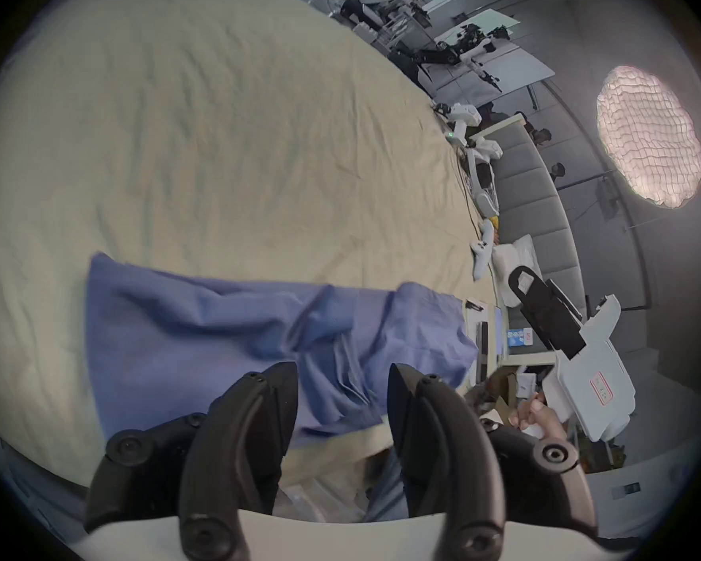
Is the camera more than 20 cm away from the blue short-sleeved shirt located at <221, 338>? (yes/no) No
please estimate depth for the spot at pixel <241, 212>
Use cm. ~17.7 cm
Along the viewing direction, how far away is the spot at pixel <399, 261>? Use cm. ~32.0 cm
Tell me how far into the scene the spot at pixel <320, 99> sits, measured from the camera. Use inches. ~10.7 in
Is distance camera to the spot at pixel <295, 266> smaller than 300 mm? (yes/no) Yes
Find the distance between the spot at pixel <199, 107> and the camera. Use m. ~0.150 m
